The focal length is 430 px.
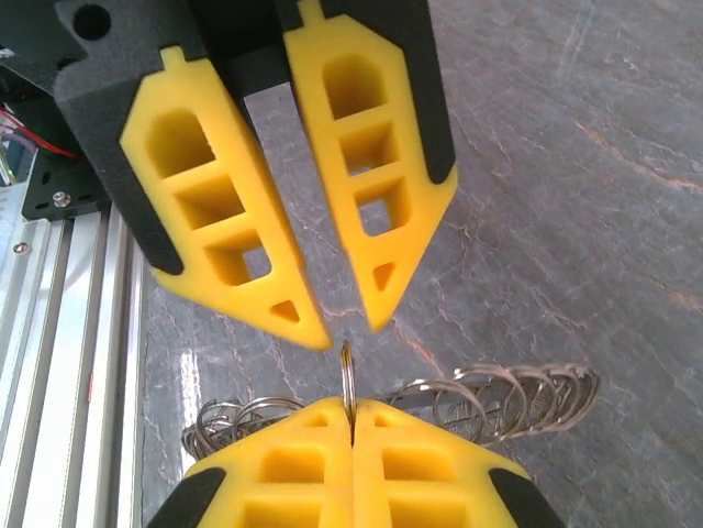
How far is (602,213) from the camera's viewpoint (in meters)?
0.33

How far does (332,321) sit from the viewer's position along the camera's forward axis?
0.955 feet

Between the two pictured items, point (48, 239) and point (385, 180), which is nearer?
point (385, 180)

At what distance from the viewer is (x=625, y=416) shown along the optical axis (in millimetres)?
246

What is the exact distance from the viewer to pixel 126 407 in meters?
0.27

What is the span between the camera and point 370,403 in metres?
0.09

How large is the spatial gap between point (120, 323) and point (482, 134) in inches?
13.18

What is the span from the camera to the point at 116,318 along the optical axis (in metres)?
0.30

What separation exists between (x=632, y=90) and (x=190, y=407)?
0.47 m

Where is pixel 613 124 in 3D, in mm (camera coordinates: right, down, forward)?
(234, -123, 386)

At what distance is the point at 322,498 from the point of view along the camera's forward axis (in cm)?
5.7

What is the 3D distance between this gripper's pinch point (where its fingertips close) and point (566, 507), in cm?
19.3

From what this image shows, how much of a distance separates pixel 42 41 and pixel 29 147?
40.4 cm

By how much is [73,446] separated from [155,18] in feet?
0.89

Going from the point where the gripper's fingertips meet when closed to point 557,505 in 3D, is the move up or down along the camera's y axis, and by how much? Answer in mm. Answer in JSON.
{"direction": "down", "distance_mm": 93}

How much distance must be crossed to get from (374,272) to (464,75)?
16.26 inches

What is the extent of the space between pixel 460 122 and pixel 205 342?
0.29 meters

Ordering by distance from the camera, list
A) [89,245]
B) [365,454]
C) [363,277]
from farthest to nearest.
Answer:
1. [89,245]
2. [363,277]
3. [365,454]

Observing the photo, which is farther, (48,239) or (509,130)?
(509,130)

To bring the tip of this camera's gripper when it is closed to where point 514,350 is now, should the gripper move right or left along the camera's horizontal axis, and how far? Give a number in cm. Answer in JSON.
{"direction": "right", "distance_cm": 10.0}

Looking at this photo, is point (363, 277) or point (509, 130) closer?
point (363, 277)

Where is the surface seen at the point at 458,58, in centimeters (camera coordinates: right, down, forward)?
(11.0, -21.6, 45.9)

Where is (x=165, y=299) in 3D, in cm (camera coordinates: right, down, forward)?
(-13.8, 2.8, 30.9)

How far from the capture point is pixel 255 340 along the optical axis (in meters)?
0.29

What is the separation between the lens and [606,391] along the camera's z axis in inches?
10.01

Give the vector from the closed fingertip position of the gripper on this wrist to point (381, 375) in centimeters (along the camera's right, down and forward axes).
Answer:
(1.6, 3.7, 17.5)

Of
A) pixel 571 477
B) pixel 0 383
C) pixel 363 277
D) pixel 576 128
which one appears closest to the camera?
pixel 363 277
